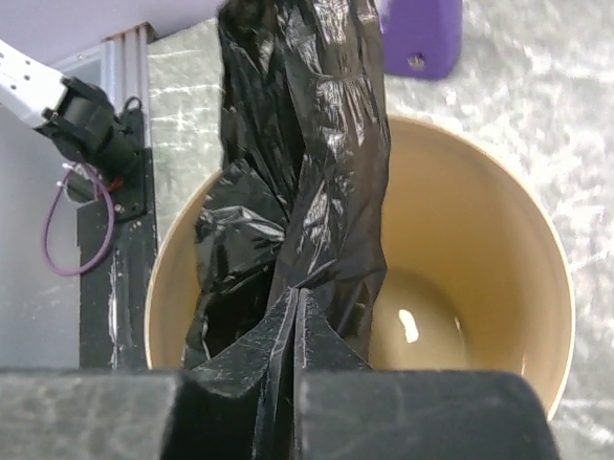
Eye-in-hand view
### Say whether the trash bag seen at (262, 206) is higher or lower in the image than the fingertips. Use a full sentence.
The trash bag seen at (262, 206) is higher in the image.

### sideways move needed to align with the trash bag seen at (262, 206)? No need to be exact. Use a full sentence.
With respect to the gripper tips, the lateral displacement of the trash bag is 22 mm left.

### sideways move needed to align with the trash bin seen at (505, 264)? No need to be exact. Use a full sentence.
With respect to the gripper tips, the lateral displacement of the trash bin is 128 mm right.

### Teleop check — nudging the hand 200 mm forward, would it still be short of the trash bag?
no

